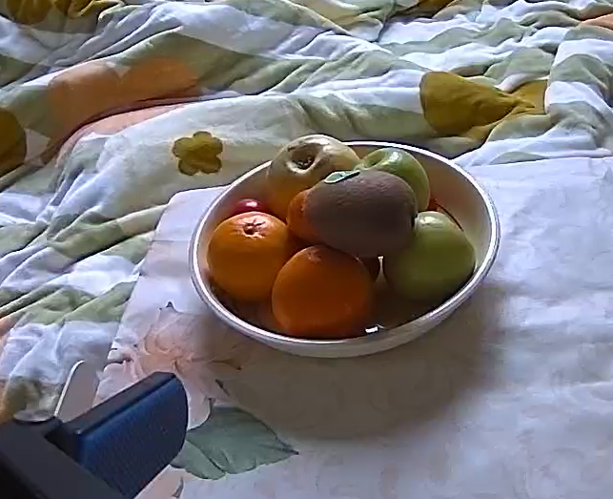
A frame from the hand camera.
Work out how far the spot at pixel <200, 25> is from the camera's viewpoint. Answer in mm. It's about 1030 millimetres away.
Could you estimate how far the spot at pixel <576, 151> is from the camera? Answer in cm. Roughly 72.8 centimetres.
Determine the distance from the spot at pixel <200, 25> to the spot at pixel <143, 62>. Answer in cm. 10.3 centimetres or so.
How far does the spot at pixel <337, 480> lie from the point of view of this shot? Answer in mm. 355 millimetres.
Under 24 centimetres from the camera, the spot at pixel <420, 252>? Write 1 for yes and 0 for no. 0
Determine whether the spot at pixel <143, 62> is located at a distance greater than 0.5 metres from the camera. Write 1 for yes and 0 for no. 1
